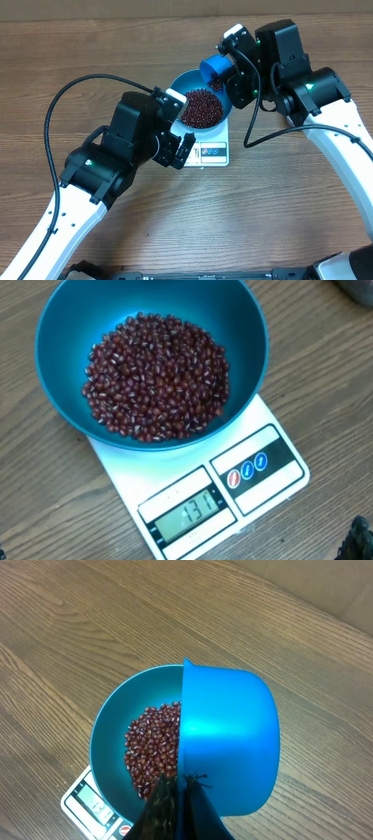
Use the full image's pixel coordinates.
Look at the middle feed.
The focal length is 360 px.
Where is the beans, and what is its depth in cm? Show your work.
Position in the image: (157, 375)
Edges: (90, 357), (227, 401)
Apparent span = sqrt((227 - 90)**2 + (401 - 357)**2) = 144 px
Actual span ~ 12.7 cm
Distance = focal length * actual span / apparent span = 360 * 12.7 / 144 = 31.8 cm
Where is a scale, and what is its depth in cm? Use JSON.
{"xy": [265, 466], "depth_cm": 31.6}
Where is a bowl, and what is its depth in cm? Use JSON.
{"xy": [61, 318], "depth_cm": 28.2}
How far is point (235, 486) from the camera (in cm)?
31.1
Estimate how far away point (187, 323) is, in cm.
32.5
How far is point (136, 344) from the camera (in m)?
0.315
